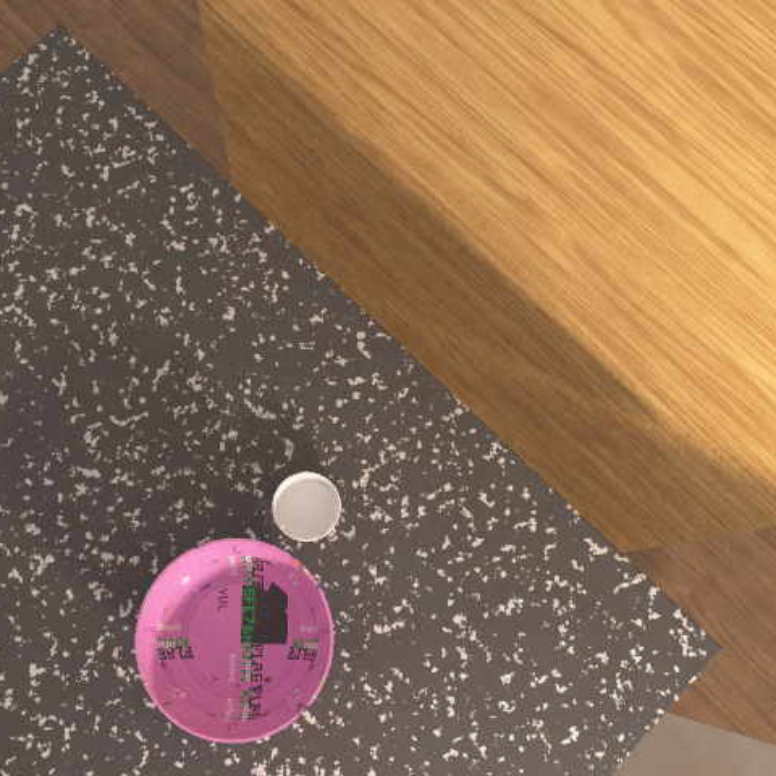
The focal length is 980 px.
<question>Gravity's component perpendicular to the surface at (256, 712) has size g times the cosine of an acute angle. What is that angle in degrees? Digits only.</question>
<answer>59</answer>
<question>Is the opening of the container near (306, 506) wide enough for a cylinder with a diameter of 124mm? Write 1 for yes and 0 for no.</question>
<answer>0</answer>
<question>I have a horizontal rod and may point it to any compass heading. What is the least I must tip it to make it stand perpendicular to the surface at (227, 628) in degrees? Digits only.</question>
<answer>90</answer>
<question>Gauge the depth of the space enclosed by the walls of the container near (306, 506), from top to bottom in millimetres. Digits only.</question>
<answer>28</answer>
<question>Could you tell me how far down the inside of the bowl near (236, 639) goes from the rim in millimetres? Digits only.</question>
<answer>78</answer>
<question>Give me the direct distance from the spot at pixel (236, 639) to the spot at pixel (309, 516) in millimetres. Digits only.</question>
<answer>136</answer>
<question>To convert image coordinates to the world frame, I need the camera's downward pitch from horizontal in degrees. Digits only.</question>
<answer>77</answer>
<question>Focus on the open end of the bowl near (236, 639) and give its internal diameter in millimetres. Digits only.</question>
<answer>169</answer>
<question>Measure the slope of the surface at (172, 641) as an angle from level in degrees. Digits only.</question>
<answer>54</answer>
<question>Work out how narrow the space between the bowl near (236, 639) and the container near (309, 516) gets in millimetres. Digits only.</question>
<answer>29</answer>
